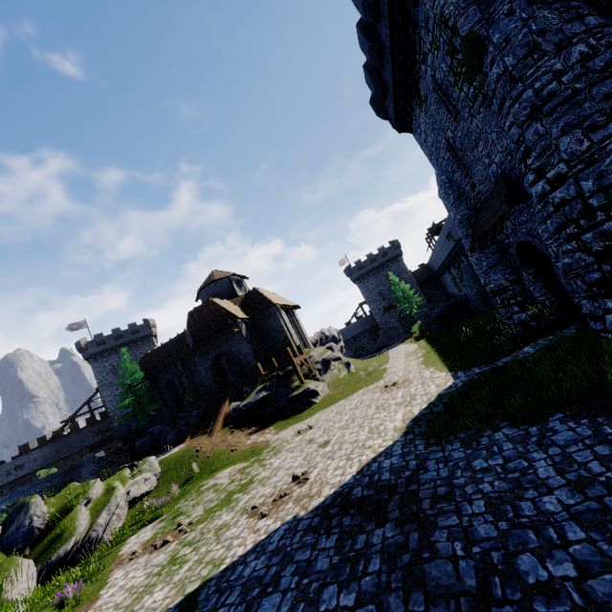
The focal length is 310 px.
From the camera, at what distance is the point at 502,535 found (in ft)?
14.5

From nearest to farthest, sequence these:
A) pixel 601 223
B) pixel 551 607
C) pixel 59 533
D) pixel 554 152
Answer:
pixel 551 607 → pixel 601 223 → pixel 554 152 → pixel 59 533

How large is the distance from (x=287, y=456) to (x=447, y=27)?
16.8 meters

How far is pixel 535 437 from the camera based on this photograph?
21.4ft

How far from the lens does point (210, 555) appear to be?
299 inches

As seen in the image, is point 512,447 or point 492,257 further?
point 492,257

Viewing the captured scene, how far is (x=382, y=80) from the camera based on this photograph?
1688cm

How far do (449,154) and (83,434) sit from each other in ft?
192

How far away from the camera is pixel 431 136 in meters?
16.2

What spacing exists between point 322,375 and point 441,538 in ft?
75.3

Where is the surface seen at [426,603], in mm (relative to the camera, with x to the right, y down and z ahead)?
(1513, 3755, 3857)

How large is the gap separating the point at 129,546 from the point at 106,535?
3275 millimetres

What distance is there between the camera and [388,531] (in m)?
5.40

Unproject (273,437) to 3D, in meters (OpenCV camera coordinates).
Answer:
(-1.99, 8.17, 19.02)

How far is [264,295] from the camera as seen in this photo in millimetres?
32281

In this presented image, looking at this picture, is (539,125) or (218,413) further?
(218,413)

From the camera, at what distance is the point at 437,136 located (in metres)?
15.5

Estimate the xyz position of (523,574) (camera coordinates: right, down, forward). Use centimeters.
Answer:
(268, 331, 378)

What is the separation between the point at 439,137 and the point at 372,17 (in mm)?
5893

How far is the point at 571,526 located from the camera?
13.6 feet

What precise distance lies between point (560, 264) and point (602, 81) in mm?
4696

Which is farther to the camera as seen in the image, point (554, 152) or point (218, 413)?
point (218, 413)

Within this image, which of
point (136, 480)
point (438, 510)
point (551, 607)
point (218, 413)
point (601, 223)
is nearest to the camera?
point (551, 607)
